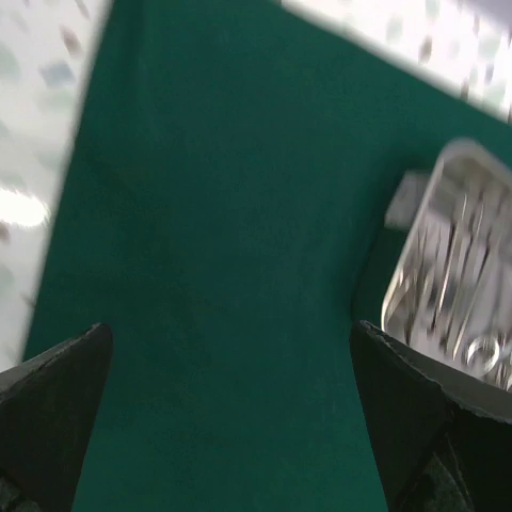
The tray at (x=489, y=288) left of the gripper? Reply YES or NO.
NO
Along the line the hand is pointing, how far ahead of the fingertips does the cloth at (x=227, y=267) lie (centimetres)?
about 9.9 cm
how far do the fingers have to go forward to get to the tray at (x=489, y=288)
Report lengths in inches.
about 5.8 in
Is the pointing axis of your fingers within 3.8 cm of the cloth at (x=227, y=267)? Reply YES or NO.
NO
